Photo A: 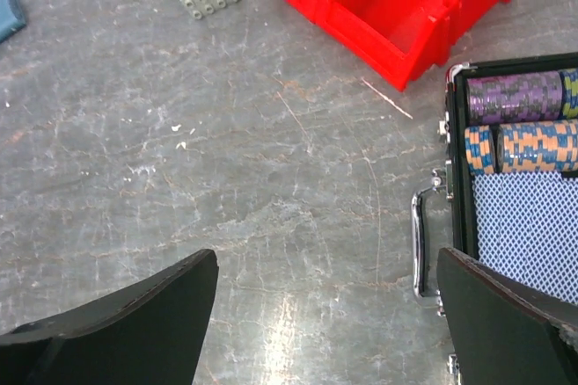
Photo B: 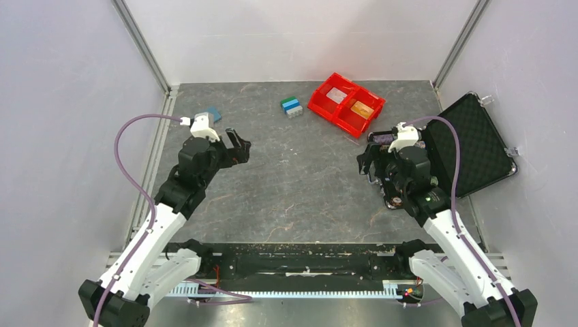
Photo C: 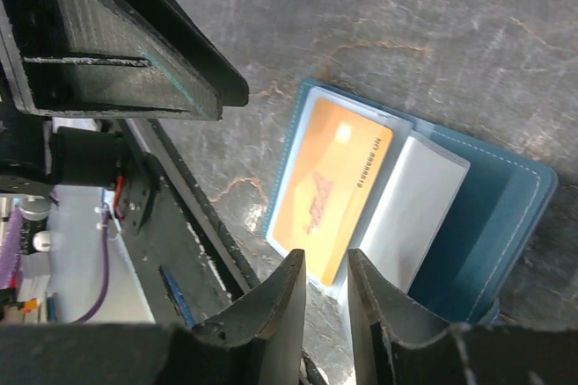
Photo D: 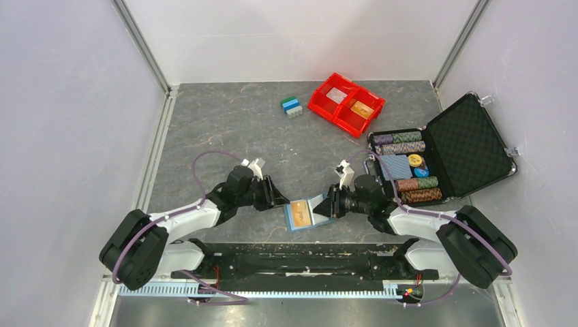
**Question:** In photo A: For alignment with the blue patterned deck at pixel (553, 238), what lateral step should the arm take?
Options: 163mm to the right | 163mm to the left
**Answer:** 163mm to the right

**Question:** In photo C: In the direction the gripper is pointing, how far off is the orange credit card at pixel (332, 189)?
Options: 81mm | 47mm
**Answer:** 47mm

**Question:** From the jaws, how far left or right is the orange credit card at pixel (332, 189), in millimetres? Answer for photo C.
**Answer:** 3mm to the right

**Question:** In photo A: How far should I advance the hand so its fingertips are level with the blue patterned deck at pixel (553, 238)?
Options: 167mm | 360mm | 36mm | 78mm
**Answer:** 78mm

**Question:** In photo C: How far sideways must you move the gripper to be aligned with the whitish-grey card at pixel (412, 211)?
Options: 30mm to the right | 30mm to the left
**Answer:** 30mm to the right

